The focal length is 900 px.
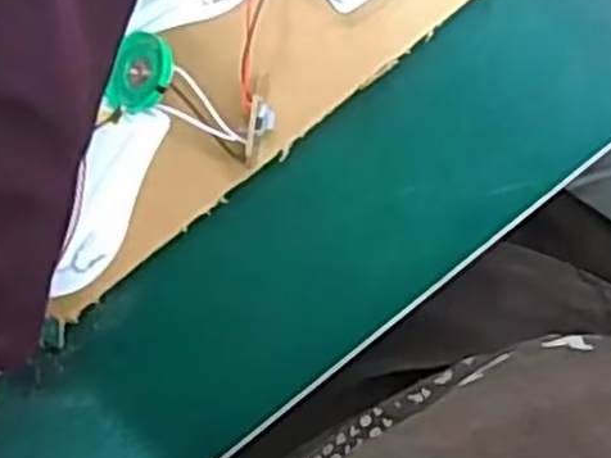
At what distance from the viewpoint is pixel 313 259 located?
337 mm

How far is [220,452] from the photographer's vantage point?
0.353 metres

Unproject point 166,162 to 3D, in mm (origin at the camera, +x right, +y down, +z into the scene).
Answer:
(-48, -25, 330)

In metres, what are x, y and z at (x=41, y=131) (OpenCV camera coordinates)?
(-0.069, -0.027, 0.252)

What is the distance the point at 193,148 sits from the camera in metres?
0.327

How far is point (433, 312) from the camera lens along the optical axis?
0.429m

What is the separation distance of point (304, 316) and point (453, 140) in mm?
85

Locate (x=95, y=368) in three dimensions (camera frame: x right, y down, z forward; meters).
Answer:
(-0.075, 0.050, 0.357)

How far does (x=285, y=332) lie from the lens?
344 mm

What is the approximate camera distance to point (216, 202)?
1.086 feet

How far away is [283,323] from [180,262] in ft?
0.143

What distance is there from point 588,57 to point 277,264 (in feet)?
0.452

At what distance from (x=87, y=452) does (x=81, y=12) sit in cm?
17.7

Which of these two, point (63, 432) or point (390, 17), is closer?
point (390, 17)

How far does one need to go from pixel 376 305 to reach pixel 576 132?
0.098 metres

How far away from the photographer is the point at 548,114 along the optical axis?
32.1 centimetres

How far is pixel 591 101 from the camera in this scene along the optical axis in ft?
1.040

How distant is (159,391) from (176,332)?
2.3 centimetres

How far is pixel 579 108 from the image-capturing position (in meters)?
0.318
